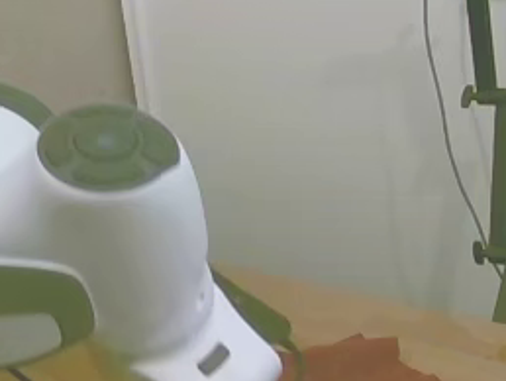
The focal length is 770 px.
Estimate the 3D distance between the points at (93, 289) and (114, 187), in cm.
6.6
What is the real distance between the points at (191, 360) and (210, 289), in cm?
4.3
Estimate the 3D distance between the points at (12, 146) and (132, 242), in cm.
11.6
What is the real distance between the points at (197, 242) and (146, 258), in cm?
3.6
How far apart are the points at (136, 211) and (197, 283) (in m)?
0.082
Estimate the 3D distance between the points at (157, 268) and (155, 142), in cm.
6.5
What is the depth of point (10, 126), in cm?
47.0
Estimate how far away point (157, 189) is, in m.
0.384
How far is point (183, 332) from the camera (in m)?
0.446
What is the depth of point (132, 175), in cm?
37.6
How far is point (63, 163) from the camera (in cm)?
37.9
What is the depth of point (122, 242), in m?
0.383
